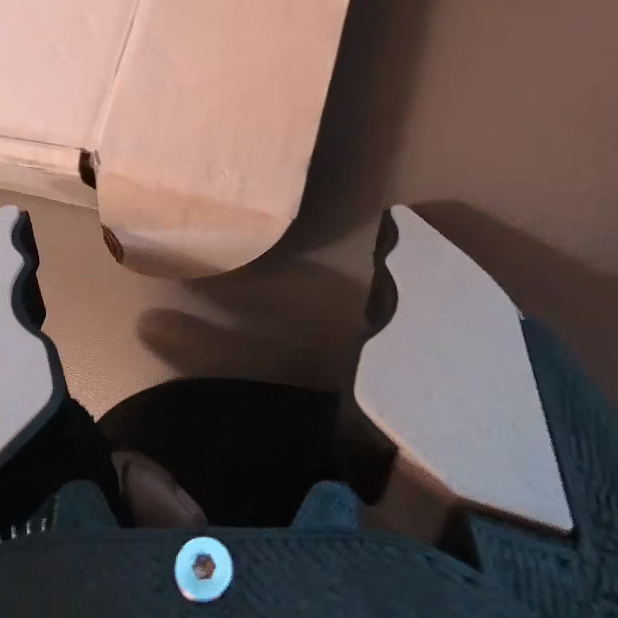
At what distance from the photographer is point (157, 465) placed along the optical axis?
0.455 ft

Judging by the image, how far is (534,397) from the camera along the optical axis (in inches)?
3.23

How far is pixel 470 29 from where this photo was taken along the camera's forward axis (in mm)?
158

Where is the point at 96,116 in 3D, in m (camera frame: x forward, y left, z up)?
(0.105, 0.052, 0.047)

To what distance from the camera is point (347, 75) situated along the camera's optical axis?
157 millimetres

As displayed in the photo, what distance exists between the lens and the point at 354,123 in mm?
157

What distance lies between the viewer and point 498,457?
74 millimetres

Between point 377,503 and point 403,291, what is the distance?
40 millimetres

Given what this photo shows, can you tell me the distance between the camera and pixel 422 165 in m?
0.156

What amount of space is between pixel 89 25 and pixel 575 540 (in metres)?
0.135

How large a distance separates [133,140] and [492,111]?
11.2 cm

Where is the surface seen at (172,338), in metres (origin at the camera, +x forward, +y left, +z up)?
(0.153, 0.045, -0.009)

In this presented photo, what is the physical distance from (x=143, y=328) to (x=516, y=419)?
0.111 metres

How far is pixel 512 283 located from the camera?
6.05 inches

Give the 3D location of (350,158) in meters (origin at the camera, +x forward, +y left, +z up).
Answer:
(0.156, -0.012, 0.050)

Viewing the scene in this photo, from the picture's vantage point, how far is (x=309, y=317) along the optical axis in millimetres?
153
